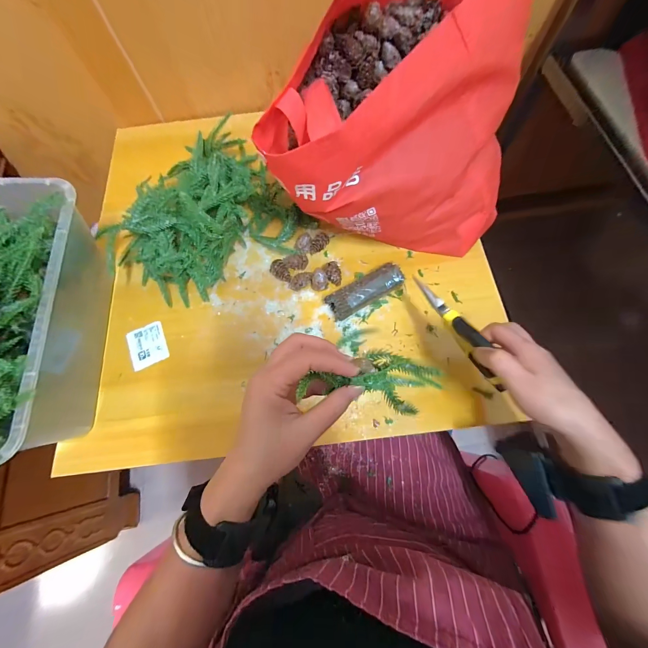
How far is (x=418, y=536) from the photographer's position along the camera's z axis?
347 mm

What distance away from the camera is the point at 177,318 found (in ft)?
1.377

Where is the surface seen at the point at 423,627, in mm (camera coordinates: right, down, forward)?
(61, 186, 179)

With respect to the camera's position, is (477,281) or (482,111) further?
(477,281)

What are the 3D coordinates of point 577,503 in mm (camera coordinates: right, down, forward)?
(225, 160, 260)

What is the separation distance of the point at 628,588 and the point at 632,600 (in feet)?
0.033

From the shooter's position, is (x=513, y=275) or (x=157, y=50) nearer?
(x=157, y=50)

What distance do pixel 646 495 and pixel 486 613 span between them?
0.515 ft

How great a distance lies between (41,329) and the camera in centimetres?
27.3

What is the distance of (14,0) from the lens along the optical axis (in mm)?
403

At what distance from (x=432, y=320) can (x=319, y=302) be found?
0.519ft

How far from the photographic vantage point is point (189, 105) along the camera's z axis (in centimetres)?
54.9

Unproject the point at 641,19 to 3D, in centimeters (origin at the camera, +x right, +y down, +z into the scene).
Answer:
(46.6, -44.7, 43.1)

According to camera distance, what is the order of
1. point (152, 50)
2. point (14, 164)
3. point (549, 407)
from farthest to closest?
point (14, 164) → point (152, 50) → point (549, 407)

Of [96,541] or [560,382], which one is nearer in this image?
[560,382]

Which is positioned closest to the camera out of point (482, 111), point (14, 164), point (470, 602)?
point (470, 602)

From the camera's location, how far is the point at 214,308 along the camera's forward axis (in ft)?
1.388

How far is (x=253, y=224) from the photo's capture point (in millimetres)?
465

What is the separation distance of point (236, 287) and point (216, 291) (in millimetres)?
29

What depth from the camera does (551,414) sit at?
0.248 meters

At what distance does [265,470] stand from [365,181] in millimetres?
302

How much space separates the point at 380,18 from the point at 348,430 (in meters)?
0.514

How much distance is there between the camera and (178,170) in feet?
1.548
